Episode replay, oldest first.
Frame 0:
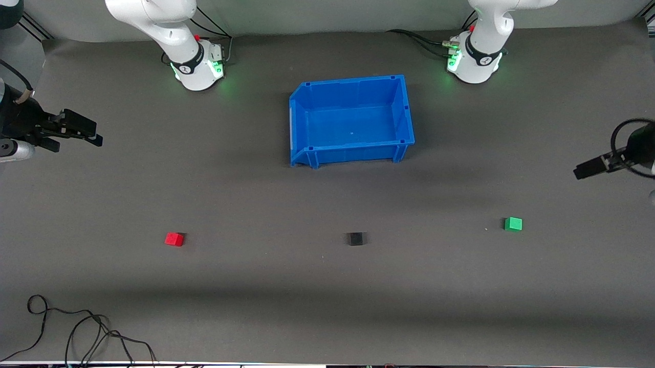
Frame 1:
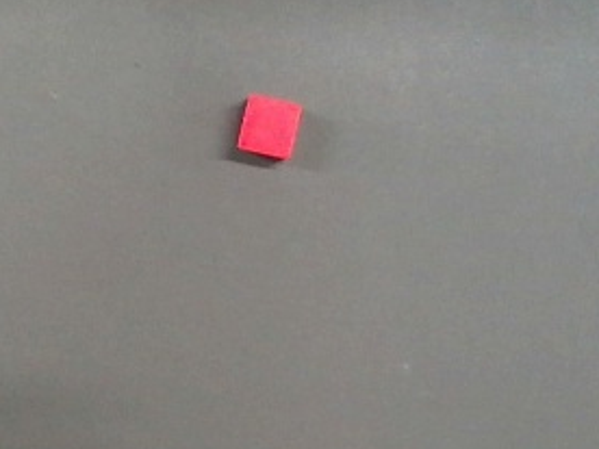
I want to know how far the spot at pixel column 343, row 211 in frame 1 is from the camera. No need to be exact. About 24 inches.
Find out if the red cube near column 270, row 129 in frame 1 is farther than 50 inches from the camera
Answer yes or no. No.
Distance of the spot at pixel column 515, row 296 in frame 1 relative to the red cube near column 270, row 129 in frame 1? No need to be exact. About 8 inches.
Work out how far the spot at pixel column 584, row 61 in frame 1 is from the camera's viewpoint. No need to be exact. About 24 inches.
